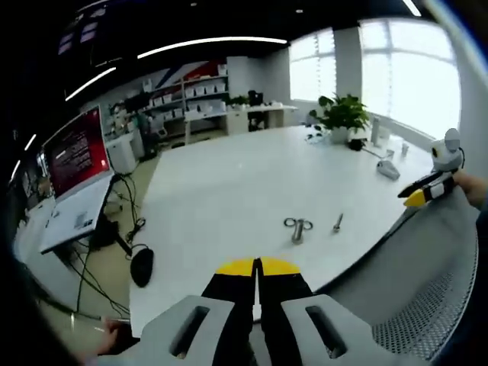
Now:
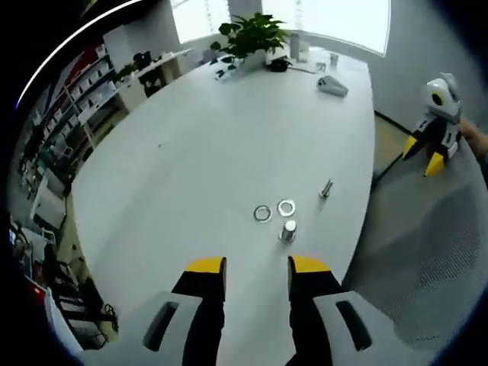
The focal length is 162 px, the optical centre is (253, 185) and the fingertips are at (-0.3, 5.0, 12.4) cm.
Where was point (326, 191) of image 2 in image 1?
[338, 223]
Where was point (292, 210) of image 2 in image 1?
[311, 227]
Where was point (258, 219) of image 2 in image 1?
[286, 224]
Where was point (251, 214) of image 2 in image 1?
[282, 220]
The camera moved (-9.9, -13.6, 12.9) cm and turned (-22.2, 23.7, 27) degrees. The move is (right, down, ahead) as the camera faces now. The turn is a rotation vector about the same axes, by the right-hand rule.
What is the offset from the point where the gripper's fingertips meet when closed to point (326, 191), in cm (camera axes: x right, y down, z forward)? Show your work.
In image 1: (338, 223)
Lens distortion: too large to triangulate
Depth by eye: about 28.7 cm
Right of the camera: about 14.0 cm
Down from the camera: about 1.0 cm
Offset = (right, down, depth) - fingertips = (14.0, 1.0, 28.7) - (-0.3, 5.0, 12.4) = (14.3, -4.0, 16.3) cm
Between the fingers? no
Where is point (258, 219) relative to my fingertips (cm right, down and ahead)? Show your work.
In image 1: (286, 224)
Lens distortion: small
Without the rotation = (286, 224) rotated by (22.2, -23.7, -27) degrees = (219, 159)
Disparity in y = 159 - 219 = -60 px
Pixels from centre = 159 - 185 = -26 px
Depth = (focal length * move down - pixels from centre * move ahead) / disparity = (162 * (-13.6) - (-26) * 12.9) / (-60) = (-2203.2 - (-335.4)) / (-60) = -1867.8 / (-60) = 31.1 cm
Right of the camera = (x - centre x) * depth / focal length = (258 - 253) * 31.1 / 162 = 1.0 cm
Down from the camera = (y - centre y) * depth / focal length = (219 - 185) * 31.1 / 162 = 6.5 cm
Offset = (right, down, depth) - fingertips = (1.0, 6.5, 31.1) - (-0.3, 5.0, 12.4) = (1.3, 1.5, 18.7) cm
Between the fingers? no
